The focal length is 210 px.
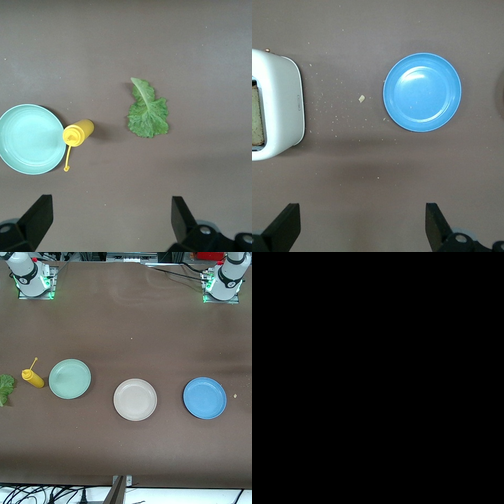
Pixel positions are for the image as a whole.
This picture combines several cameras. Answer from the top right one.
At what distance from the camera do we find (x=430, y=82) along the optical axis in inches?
21.57

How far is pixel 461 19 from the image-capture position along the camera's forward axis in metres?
0.533

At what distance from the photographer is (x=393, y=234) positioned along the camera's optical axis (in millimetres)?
632

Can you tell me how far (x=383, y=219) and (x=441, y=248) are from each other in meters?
0.571

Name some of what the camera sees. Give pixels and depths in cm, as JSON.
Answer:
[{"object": "white toaster", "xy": [282, 103], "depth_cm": 43.4}, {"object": "blue plate", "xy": [422, 92], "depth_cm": 55.3}]

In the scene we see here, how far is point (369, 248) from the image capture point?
640mm

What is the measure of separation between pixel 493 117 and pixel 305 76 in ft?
1.678

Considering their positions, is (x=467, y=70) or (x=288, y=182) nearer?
(x=467, y=70)

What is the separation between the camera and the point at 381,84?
0.559 m

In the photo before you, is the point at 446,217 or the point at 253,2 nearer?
the point at 253,2

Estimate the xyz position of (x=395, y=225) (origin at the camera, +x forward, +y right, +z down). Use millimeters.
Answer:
(627, 51, 296)

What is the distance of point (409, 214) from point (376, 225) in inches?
4.00

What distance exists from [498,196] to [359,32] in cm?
59.5

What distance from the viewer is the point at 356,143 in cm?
58.6

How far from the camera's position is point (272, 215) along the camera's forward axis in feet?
2.046

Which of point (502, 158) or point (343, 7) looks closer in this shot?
point (343, 7)

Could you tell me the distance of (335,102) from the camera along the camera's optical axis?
22.32 inches

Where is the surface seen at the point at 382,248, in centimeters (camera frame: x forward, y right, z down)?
(64.0, 1.2, 37.3)
